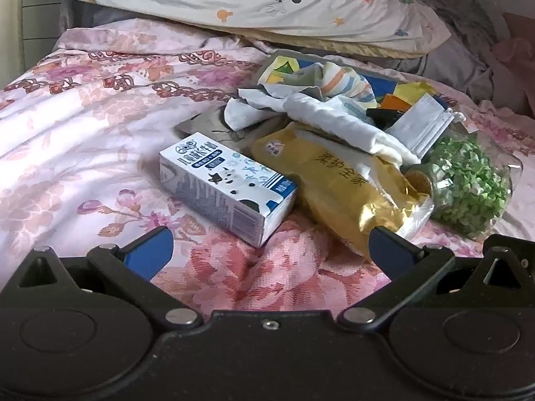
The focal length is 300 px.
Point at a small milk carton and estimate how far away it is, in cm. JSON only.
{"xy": [227, 188], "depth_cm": 23.0}
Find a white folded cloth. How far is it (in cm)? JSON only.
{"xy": [333, 123], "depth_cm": 25.9}
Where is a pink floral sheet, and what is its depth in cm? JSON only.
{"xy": [65, 136], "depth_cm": 26.7}
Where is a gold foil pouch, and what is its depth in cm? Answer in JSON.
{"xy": [353, 192], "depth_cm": 22.5}
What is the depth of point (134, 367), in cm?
4.1
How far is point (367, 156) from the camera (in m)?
0.25
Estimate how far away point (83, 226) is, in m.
0.19
